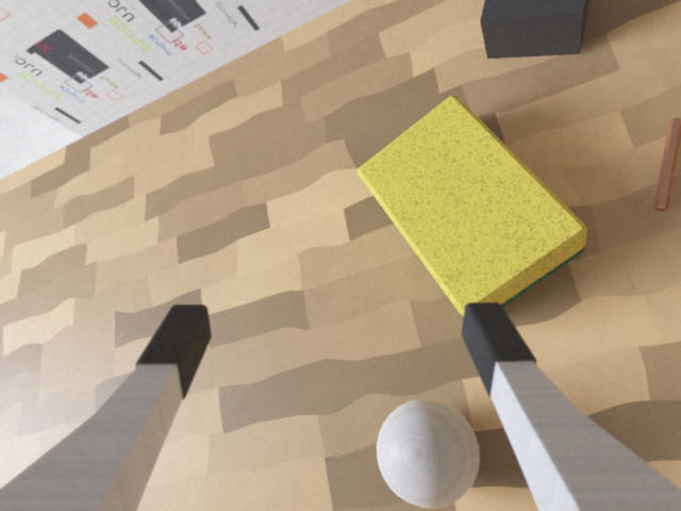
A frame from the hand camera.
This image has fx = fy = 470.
viewer distance to the ball located at 428,454 ... 0.166 meters
the sponge located at 471,208 camera range ... 0.200 meters
farther from viewpoint the block located at 533,27 vs the spot at 88,51 ... the spot at 88,51
depth reading for the spot at 450,296 ... 0.193 meters
